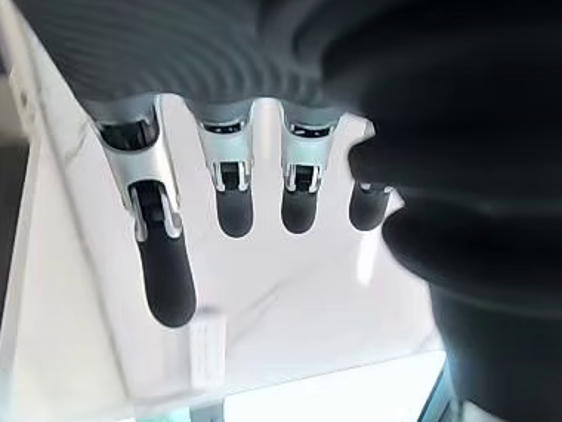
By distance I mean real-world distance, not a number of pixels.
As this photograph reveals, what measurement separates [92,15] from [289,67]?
30 mm

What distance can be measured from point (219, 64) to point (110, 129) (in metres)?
0.044

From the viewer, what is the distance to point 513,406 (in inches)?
2.13

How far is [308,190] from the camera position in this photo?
182 mm

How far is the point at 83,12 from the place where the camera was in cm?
7.4

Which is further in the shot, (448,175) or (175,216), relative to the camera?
(175,216)

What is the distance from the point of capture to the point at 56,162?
1.993 ft

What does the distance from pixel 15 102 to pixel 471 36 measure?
1.651 feet

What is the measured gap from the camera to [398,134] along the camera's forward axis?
60mm

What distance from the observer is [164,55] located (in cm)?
8.0

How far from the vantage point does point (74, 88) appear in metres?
0.095

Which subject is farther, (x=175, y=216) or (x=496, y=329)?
(x=175, y=216)

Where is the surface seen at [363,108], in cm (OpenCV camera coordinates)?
(1.2, -1.5, 6.7)

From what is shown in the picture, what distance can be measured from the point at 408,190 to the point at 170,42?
4.5 cm

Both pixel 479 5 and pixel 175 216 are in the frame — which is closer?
pixel 479 5

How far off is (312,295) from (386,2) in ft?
2.898

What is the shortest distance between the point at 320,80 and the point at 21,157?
1.455 ft

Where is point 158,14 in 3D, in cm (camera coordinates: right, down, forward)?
(-1.8, -2.9, 7.3)

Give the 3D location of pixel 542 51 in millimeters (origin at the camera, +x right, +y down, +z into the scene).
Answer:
(27, -17, 48)

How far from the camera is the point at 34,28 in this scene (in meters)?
0.081

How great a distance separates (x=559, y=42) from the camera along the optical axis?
0.047 meters
